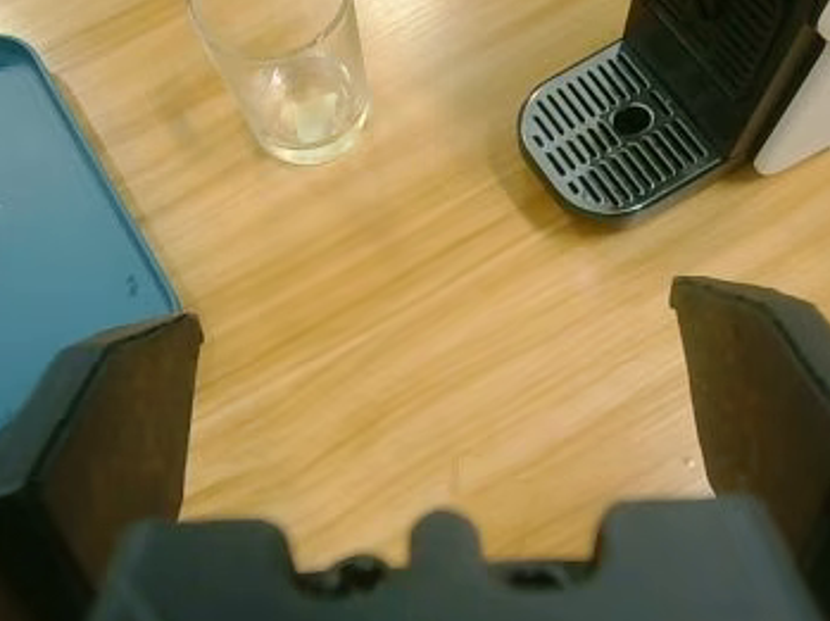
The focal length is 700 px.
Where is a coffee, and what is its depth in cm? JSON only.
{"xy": [303, 124], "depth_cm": 34.9}
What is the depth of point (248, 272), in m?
0.358
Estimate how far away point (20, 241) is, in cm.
37.0
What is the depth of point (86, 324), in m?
0.354
